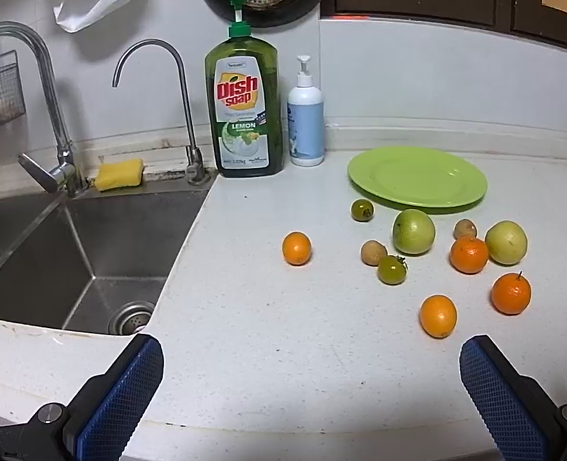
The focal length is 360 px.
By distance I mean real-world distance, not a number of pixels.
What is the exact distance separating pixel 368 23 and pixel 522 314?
524mm

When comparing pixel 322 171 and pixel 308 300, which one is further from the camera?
pixel 322 171

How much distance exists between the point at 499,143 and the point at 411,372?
1.907ft

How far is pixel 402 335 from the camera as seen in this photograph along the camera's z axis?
292mm

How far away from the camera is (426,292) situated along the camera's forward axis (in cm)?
33.4

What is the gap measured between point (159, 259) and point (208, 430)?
19.73 inches

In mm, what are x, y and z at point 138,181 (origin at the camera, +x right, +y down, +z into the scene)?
(-272, -92, 633)

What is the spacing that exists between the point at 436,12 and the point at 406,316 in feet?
1.987

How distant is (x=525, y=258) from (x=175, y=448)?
1.359 feet

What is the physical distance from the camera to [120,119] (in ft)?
2.184

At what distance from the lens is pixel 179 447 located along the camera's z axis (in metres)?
0.217

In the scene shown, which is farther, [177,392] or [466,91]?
[466,91]

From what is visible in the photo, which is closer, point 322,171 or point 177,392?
point 177,392

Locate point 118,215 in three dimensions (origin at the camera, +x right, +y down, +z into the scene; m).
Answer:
(-0.316, -0.029, 0.636)

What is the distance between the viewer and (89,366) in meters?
0.279

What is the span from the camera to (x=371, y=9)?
1.922ft

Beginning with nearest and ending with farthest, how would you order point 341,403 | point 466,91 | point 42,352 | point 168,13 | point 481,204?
point 341,403 → point 42,352 → point 481,204 → point 168,13 → point 466,91

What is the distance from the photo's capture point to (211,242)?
1.420ft

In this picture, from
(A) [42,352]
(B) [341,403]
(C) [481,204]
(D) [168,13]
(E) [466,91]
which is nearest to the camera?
(B) [341,403]

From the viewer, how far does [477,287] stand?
0.330 m

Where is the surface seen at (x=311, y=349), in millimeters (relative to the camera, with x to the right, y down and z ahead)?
(22, 99, 289)

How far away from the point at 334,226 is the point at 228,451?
0.979ft

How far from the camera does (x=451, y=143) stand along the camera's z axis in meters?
0.640
